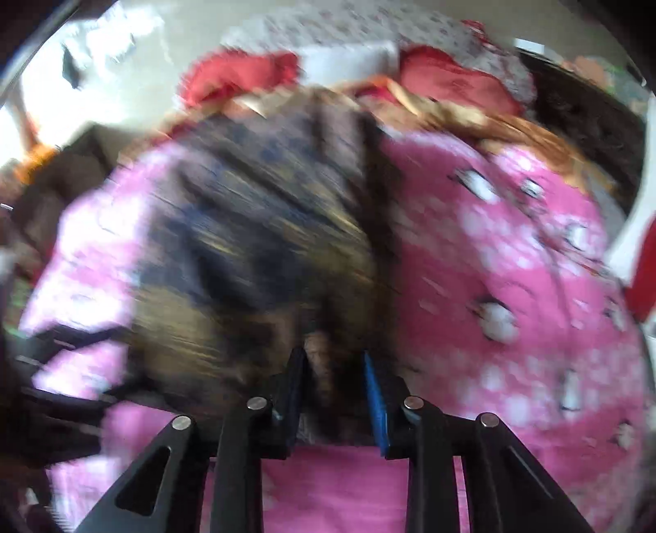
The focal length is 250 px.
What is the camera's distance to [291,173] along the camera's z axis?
0.522 feet

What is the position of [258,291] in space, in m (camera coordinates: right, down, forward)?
(-0.041, 0.001, 0.141)

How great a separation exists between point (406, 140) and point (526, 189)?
22.2cm

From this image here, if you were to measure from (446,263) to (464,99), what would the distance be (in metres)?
0.62

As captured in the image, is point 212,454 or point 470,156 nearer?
point 212,454

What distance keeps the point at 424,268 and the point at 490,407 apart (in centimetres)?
11.1

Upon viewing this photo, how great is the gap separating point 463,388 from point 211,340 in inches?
6.50

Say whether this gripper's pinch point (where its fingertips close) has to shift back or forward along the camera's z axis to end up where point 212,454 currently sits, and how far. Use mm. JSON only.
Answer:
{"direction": "back", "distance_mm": 67}

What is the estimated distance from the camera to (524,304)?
0.16 metres

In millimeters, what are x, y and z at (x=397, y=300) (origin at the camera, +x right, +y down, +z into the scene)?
(44, 7, 160)

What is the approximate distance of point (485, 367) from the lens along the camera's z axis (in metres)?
0.15

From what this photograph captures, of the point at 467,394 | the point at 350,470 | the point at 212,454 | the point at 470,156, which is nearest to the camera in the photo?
the point at 212,454

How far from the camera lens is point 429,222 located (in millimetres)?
195

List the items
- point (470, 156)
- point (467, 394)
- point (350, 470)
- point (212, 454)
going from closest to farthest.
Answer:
1. point (212, 454)
2. point (350, 470)
3. point (467, 394)
4. point (470, 156)

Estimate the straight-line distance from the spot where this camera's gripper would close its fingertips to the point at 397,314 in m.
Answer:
0.05

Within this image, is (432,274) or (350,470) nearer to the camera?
(350,470)

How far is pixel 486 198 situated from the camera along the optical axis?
19.4 cm

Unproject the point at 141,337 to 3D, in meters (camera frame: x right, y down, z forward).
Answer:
(-0.131, 0.033, 0.138)

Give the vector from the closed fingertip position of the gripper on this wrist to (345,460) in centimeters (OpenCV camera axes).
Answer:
(0.8, 6.3, -0.6)

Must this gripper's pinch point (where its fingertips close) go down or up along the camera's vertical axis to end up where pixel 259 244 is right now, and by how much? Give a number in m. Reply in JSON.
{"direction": "up", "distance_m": 0.064}

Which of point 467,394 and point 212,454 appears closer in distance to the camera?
point 212,454

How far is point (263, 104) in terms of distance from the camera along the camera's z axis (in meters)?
0.26

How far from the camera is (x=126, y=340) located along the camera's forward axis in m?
0.13

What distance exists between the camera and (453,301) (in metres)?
0.17

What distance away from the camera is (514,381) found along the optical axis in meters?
0.14

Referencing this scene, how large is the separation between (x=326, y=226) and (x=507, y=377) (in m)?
0.16

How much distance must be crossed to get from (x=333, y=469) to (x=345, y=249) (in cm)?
13.0
